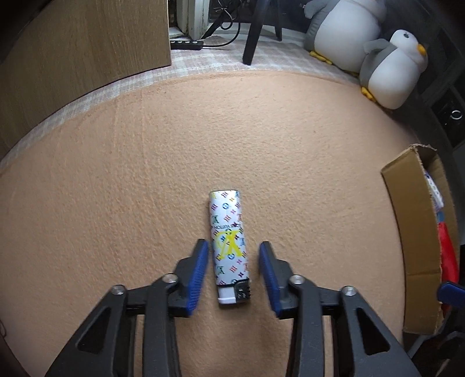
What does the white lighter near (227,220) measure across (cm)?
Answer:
2.4 cm or so.
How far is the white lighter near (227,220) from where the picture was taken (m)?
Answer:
0.130 m or so.
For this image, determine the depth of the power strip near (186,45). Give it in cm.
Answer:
Estimated at 23.3 cm.
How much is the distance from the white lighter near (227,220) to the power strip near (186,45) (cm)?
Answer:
Best guess: 31.8 cm.
